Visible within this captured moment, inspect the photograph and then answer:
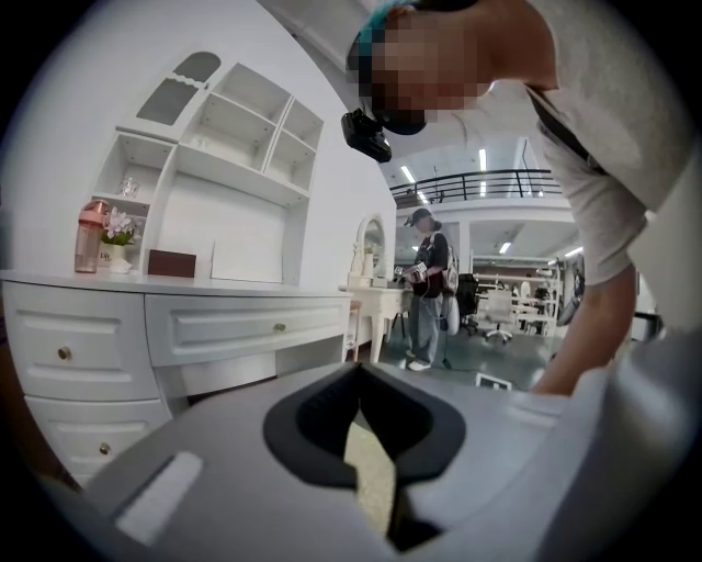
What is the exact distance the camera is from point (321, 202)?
123.3 cm

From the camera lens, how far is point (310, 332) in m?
0.508

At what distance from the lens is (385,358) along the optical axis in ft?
5.510

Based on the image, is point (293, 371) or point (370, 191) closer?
point (293, 371)

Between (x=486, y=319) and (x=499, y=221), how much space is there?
2.214 meters

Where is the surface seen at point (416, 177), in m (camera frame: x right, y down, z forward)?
(1.948, -3.322, 4.600)

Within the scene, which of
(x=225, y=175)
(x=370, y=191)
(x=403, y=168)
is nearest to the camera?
(x=225, y=175)

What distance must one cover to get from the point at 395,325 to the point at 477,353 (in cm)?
151.8

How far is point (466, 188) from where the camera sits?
3340 millimetres

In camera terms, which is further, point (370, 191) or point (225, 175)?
point (370, 191)

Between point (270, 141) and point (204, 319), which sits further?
point (270, 141)

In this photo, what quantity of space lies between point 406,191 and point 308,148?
13.635 ft

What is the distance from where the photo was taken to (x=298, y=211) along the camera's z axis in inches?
36.67

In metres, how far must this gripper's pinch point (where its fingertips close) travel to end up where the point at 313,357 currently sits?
0.771

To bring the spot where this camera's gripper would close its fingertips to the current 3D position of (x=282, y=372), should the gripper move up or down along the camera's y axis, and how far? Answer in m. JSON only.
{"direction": "down", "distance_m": 0.553}

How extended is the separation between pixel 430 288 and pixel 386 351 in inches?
36.51

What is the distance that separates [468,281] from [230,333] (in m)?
3.662

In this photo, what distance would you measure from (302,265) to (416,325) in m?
1.301

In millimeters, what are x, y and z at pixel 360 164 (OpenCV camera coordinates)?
(56, -1297, 1606)

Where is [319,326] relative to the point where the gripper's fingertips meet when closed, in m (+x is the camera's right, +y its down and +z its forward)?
(-0.127, 0.099, 0.426)

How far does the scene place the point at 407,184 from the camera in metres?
4.147

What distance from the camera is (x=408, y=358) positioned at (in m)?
1.688

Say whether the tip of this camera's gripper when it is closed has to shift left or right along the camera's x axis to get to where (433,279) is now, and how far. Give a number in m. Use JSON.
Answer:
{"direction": "right", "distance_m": 0.743}

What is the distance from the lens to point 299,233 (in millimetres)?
905

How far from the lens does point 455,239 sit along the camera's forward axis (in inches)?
153.32

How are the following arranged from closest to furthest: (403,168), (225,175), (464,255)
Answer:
(225,175) < (464,255) < (403,168)

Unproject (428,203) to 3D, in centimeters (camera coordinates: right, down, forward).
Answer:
(194.9, -207.1, 396.7)
